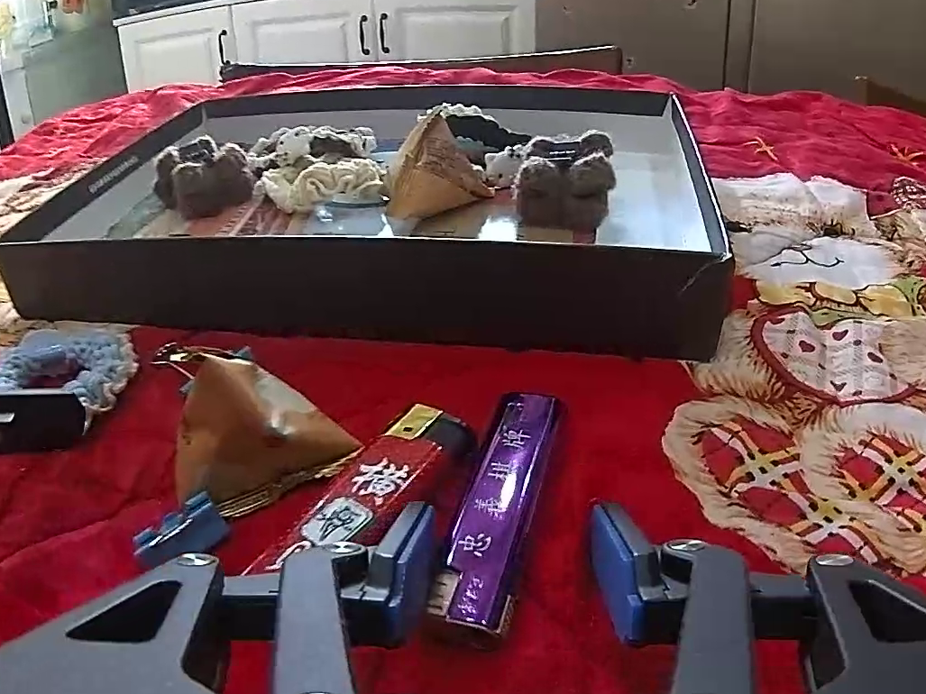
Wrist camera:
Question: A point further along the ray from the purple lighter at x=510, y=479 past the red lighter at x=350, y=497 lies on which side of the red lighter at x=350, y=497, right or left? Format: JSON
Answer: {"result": "left"}

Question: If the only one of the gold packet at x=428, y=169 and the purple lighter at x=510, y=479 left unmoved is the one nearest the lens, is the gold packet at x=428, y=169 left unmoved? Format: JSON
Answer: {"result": "no"}

